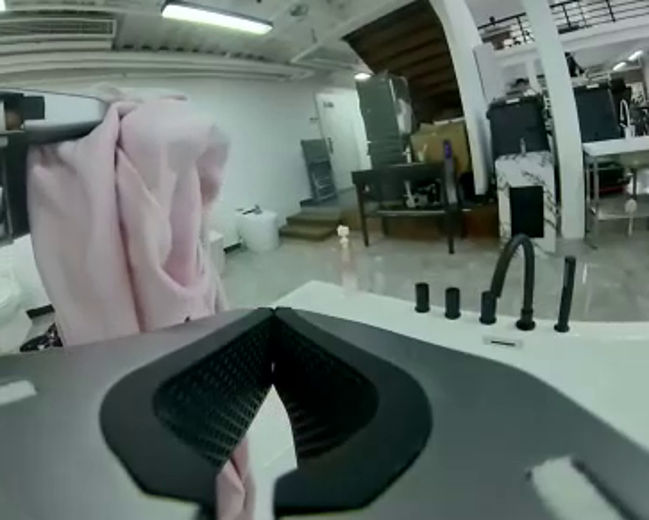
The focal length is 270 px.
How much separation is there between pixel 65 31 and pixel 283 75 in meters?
3.21

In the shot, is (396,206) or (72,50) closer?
(72,50)

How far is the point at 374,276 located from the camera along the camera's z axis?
8.078ft

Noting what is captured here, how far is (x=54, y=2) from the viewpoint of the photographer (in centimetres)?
77.4

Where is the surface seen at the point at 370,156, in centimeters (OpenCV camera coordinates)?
(63.0, -129.9, 330.7)

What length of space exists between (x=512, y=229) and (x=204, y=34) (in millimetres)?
3855

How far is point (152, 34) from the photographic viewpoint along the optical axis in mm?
1899

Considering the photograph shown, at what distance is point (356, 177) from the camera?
287.9 cm

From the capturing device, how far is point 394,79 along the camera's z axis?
2849 millimetres

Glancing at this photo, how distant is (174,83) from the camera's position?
8.249ft

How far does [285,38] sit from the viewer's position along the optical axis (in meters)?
2.80

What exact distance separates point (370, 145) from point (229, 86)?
2188mm

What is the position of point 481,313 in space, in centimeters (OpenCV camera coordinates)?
(43.9, 16.6, 75.3)

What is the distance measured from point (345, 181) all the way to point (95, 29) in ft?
15.79

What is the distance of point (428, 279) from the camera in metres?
2.23

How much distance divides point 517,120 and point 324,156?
306.4 centimetres

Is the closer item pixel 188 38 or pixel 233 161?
pixel 188 38

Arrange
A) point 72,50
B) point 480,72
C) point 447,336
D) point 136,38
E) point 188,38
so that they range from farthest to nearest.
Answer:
1. point 480,72
2. point 188,38
3. point 136,38
4. point 72,50
5. point 447,336

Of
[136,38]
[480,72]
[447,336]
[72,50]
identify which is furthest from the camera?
[480,72]

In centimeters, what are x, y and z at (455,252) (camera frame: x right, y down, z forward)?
(124.9, -2.5, 257.9)

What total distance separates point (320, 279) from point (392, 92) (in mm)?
2349

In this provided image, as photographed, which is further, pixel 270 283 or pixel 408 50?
pixel 408 50

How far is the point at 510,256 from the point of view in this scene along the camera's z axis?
53.0 centimetres
